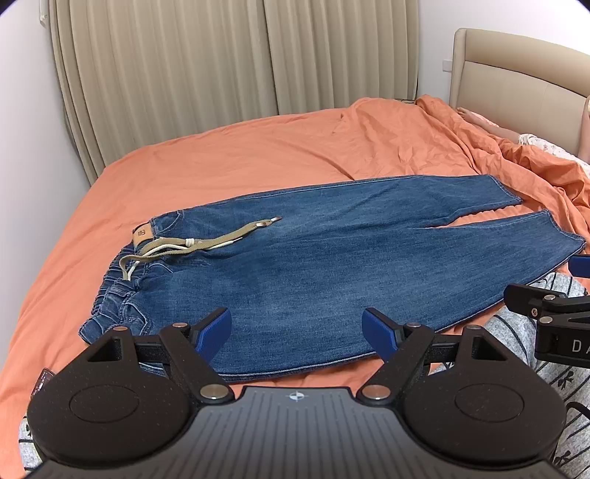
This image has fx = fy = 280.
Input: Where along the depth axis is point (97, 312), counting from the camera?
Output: 37.1 cm
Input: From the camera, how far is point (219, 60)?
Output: 135.2 cm
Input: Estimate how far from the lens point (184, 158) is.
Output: 89.3 cm
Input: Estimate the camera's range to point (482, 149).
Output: 77.5 cm
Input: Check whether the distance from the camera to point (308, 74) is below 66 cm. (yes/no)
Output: No
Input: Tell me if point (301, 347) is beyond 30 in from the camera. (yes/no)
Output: No
